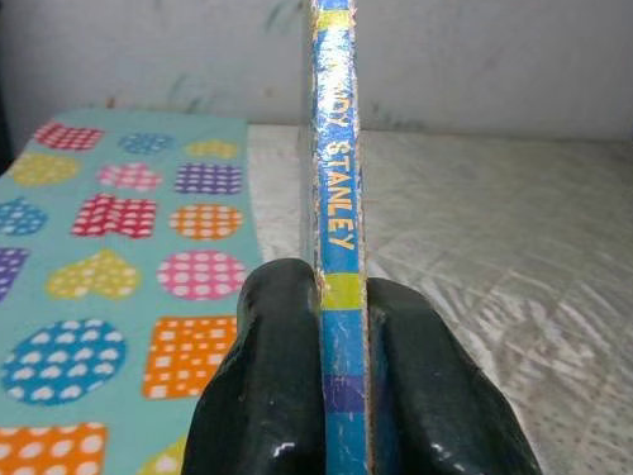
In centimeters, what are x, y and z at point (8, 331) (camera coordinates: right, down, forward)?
(-37.1, 11.3, 60.2)

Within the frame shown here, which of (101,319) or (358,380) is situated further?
(101,319)

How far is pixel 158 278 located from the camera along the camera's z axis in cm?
73.1

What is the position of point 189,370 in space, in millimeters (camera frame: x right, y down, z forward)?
(-147, 153, 584)

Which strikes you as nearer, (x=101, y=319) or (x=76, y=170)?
(x=101, y=319)

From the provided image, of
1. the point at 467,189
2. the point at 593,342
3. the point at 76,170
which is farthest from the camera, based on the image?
the point at 467,189

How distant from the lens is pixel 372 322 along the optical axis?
76 millimetres

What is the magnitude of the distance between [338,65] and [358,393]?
64 mm

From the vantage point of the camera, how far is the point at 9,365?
55.7 centimetres

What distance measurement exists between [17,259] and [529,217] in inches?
36.25

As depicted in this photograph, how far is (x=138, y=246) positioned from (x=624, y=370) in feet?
2.317

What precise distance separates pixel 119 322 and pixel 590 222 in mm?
922

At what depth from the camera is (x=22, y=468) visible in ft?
1.481

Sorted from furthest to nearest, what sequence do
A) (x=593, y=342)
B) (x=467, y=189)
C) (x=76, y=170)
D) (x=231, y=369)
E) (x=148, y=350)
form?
1. (x=467, y=189)
2. (x=76, y=170)
3. (x=593, y=342)
4. (x=148, y=350)
5. (x=231, y=369)

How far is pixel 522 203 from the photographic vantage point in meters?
1.107

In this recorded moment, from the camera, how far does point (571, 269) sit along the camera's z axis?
883mm

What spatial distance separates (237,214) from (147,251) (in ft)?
0.620

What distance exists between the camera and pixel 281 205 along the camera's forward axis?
3.178 ft

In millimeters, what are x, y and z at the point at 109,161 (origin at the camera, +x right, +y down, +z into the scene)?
(-417, -153, 1032)

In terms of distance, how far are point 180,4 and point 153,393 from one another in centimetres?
100.9

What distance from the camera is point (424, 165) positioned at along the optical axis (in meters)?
1.245

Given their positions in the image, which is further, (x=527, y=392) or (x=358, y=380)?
(x=527, y=392)

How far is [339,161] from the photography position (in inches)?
3.54
